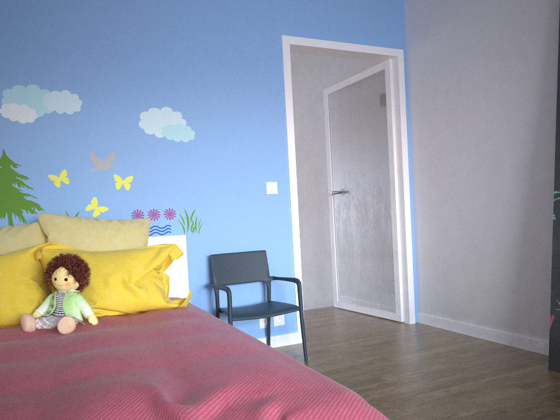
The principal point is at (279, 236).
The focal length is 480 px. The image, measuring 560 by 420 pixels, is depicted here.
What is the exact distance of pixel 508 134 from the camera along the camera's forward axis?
117 inches

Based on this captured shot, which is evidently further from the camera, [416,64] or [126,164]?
[416,64]

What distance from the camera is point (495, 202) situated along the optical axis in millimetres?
3089

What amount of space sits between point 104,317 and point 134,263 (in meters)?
0.28

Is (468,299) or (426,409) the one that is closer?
(426,409)

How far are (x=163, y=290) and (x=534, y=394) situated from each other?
5.95 feet

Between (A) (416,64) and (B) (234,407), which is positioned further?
(A) (416,64)

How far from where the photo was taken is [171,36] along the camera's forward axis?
3006 mm

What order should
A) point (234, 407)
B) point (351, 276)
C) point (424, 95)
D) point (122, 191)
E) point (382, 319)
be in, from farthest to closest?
point (351, 276) > point (382, 319) > point (424, 95) > point (122, 191) > point (234, 407)

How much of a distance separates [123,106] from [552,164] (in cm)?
250

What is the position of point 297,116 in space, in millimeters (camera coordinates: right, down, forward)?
(201, -1364, 5485)

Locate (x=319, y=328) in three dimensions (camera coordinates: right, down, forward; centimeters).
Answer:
(31, 72, 381)

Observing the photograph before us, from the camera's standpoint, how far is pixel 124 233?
2.61m

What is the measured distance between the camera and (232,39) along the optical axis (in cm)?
317

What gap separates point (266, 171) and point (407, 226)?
4.07 ft

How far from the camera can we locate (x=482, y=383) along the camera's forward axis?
242cm

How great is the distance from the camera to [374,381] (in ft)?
8.26

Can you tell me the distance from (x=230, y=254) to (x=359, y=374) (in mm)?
1097

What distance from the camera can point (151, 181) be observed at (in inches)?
117

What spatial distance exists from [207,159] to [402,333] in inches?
72.5

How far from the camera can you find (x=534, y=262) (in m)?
2.86

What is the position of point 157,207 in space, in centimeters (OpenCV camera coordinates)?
(-76, -18, 298)

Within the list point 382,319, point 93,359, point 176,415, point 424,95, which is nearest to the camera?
point 176,415
